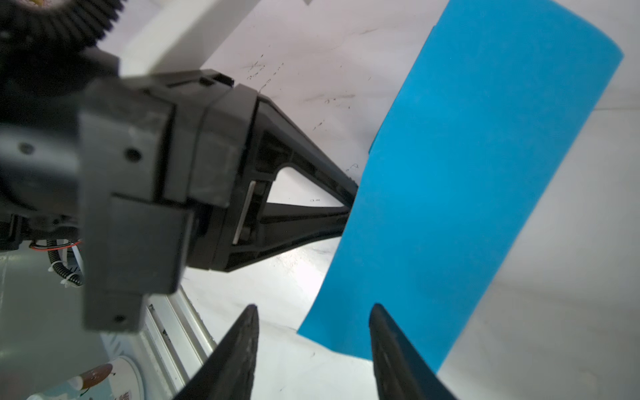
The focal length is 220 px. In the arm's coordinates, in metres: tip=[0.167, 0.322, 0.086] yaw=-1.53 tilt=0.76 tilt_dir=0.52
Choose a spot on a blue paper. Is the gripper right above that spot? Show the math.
Blue paper: pixel (510, 75)
Spot straight below the gripper: (351, 283)
Error right in the picture ≈ 0.101 m
Error up in the picture ≈ 0.115 m
Picture right, in the arm's axes = (cos(yaw), sin(yaw)) = (cos(-1.53), sin(-1.53)) = (0.041, -0.999)
Picture up, in the arm's axes = (-sin(yaw), cos(yaw)) = (0.999, 0.041)
Move = error right × picture right + error up × picture up = 0.101 × (0.041, -0.999) + 0.115 × (0.999, 0.041) = (0.119, -0.096) m
Target = tip + move = (0.167, 0.322) + (0.119, -0.096) = (0.286, 0.226) m
Length of the move = √(0.119² + (-0.096)²) = 0.153 m
Lined up (within 0.02 m)? 0.153 ≥ 0.02, so no
